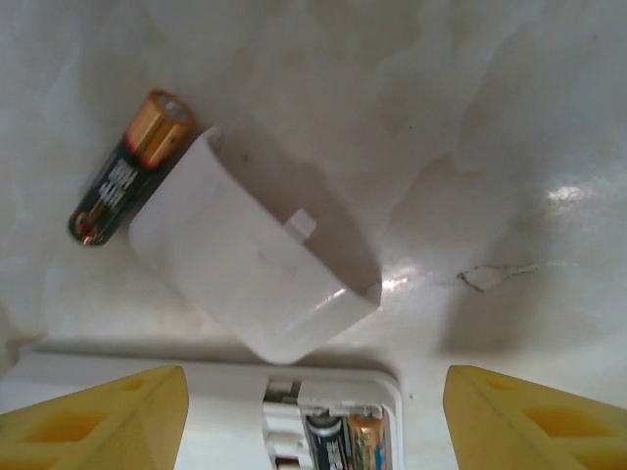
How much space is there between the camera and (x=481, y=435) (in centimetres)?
7.5

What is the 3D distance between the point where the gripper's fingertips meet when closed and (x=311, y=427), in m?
0.02

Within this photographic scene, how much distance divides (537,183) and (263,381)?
0.08m

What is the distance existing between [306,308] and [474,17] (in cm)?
6.9

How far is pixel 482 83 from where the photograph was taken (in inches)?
2.74

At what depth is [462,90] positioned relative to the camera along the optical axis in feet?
0.23

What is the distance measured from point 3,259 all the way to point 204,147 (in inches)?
3.17

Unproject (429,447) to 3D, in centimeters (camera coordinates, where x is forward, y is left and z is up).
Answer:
(11.9, -3.6, -6.5)

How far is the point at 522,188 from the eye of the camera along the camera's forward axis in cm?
7.7

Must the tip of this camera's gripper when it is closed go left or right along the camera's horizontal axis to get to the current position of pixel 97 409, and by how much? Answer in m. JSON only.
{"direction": "left", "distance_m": 0.040}

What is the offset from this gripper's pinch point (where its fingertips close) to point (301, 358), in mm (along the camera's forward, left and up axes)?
(10, 4, 3)

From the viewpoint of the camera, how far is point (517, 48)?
0.07 m

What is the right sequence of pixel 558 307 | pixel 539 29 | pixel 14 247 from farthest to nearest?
pixel 14 247 → pixel 558 307 → pixel 539 29

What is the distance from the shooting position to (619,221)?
7.7 cm

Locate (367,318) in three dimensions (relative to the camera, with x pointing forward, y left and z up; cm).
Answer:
(10.0, -1.4, -2.1)

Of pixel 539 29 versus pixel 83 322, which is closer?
pixel 539 29

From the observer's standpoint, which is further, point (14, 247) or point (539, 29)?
point (14, 247)

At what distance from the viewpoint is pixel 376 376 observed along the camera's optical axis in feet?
0.35

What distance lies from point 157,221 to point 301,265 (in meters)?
0.04

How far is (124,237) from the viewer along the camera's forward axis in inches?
4.01

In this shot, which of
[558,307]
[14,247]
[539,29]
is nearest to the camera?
[539,29]

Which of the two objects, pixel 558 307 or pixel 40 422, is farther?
pixel 558 307

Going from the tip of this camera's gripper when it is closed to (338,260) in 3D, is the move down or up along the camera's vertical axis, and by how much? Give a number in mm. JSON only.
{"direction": "up", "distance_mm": 30}

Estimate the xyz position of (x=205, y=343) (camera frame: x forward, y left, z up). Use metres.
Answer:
(0.115, 0.033, -0.031)

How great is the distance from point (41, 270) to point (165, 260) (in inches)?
1.78

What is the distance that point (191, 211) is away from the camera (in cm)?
9.1

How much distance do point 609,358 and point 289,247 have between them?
0.08 meters
